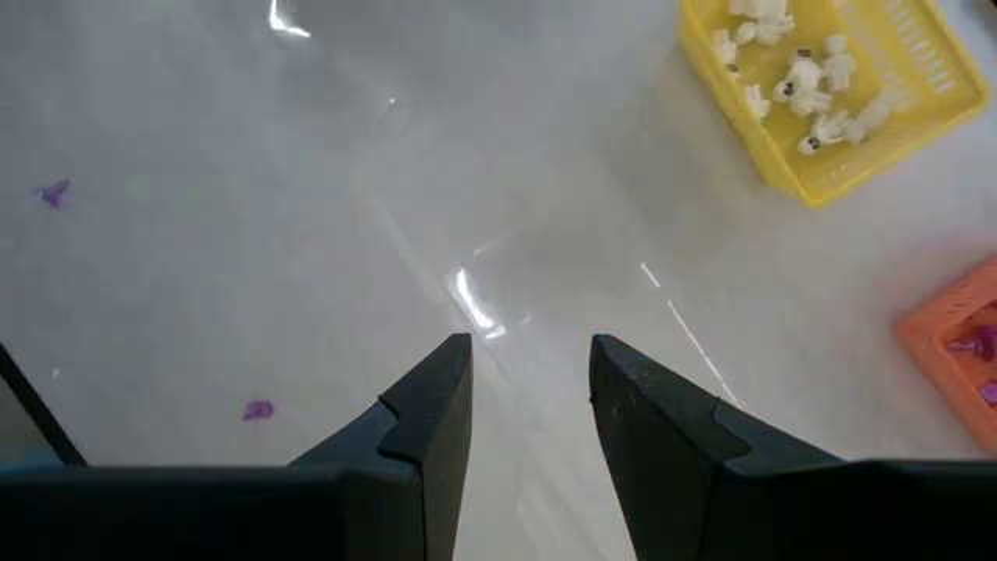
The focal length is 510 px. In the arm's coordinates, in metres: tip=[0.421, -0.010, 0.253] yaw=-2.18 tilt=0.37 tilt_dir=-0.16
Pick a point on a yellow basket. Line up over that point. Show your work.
Yellow basket: at (915, 63)
Where the gripper would land: (571, 296)
Gap right in the picture: about 0.201 m
Gap up in the picture: about 0.143 m
Picture right, in the arm's axes = (cos(yaw), sin(yaw)) = (cos(-2.18), sin(-2.18)) = (-0.572, -0.820)
Picture up, in the arm's axes = (-sin(yaw), cos(yaw)) = (0.820, -0.572)
Move = gap right * picture right + gap up * picture up = 0.201 * (-0.572, -0.820) + 0.143 * (0.820, -0.572) = (0.002, -0.247) m
New position = tip + move = (0.421, -0.010) + (0.002, -0.247) = (0.423, -0.257) m
Distance to move = sqrt(0.002^2 + (-0.247)^2) = 0.247 m
Lined up to begin with (within 0.02 m)? 0.247 >= 0.02, so no
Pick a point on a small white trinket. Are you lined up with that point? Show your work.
Small white trinket: at (838, 64)
Where the gripper would land: (571, 296)
Gap right in the picture: about 0.169 m
Gap up in the picture: about 0.152 m
Picture right, in the arm's axes = (cos(yaw), sin(yaw)) = (cos(-2.18), sin(-2.18)) = (-0.572, -0.820)
Picture up, in the arm's axes = (-sin(yaw), cos(yaw)) = (0.820, -0.572)
Move = gap right * picture right + gap up * picture up = 0.169 * (-0.572, -0.820) + 0.152 * (0.820, -0.572) = (0.028, -0.226) m
New position = tip + move = (0.421, -0.010) + (0.028, -0.226) = (0.449, -0.236) m
Distance to move = sqrt(0.028^2 + (-0.226)^2) = 0.228 m
Lined up (within 0.02 m)? 0.228 >= 0.02, so no
